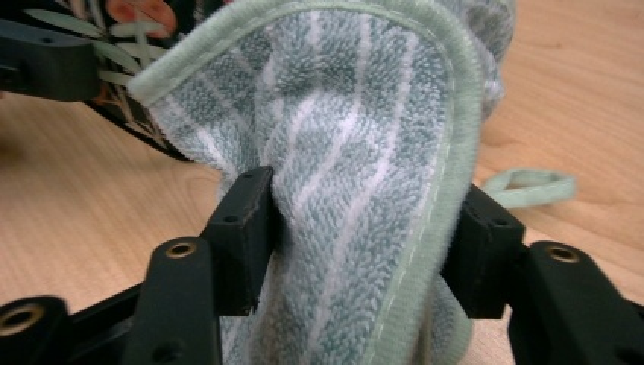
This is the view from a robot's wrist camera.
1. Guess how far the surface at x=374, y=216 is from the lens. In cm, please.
It's 7.5 centimeters away.
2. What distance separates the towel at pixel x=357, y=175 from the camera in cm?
I'd say 8.0 centimeters.
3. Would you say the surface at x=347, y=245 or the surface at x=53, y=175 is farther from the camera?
It would be the surface at x=53, y=175.
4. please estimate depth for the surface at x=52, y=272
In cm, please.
13.7 centimeters.
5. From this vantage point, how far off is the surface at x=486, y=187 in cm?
14.5 centimeters, roughly.
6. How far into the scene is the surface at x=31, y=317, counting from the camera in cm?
Around 5.6 centimeters.
